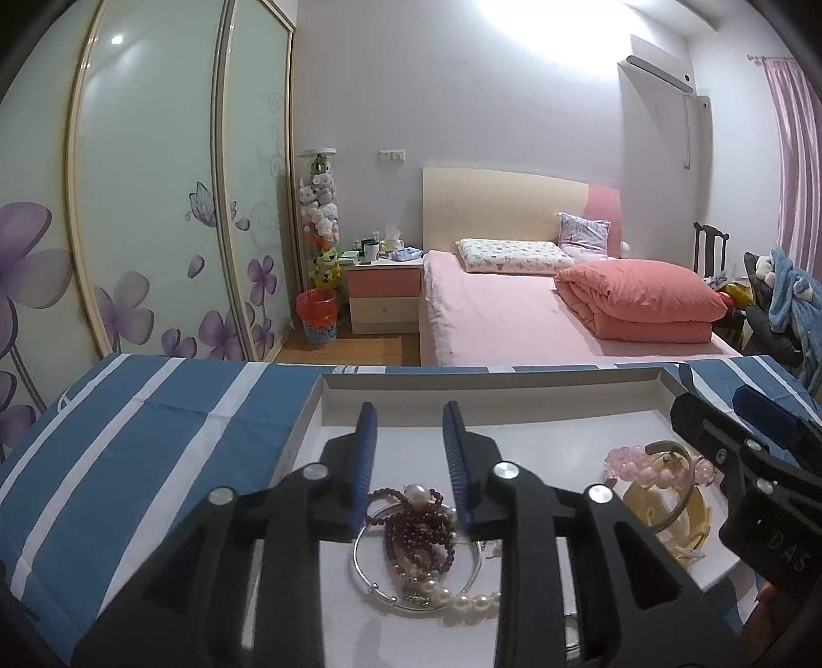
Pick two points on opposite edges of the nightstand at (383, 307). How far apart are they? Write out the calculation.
Real size ≈ 45.2 cm
Opposite edges: (382, 259), (384, 333)
Size in pixels = sqrt((384 - 382)^2 + (333 - 259)^2) = 74 px
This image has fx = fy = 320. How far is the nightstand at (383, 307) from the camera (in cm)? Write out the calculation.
Depth = focal length * real size / size in pixels = 320 * 45.2 / 74 = 195.5 cm
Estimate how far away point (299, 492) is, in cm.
6.6
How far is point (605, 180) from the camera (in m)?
1.796
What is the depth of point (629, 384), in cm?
24.4
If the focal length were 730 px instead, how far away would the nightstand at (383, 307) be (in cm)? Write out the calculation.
Depth = focal length * real size / size in pixels = 730 * 45.2 / 74 = 445.9 cm
